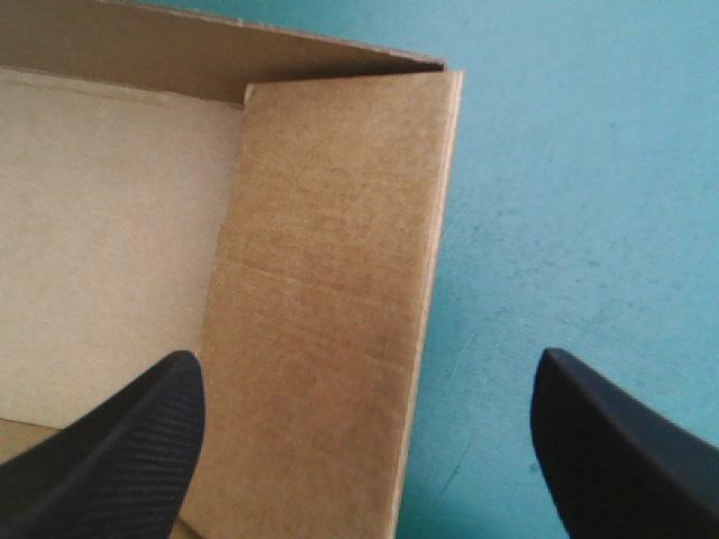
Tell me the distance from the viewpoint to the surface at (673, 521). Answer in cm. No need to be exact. around 7cm
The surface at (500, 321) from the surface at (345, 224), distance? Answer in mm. around 120mm
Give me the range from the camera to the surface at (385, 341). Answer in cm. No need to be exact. around 17cm
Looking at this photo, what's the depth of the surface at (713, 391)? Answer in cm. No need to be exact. around 26cm
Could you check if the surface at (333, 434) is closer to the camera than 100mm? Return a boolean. false
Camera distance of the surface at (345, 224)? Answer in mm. around 185mm
